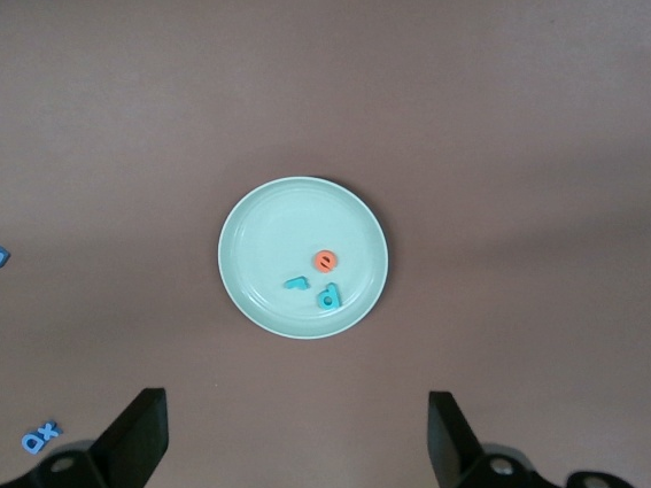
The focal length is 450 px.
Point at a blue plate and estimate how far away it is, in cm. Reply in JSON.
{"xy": [296, 217], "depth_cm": 52.4}
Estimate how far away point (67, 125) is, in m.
0.520
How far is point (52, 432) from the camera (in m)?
0.635
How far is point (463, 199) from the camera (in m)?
0.508
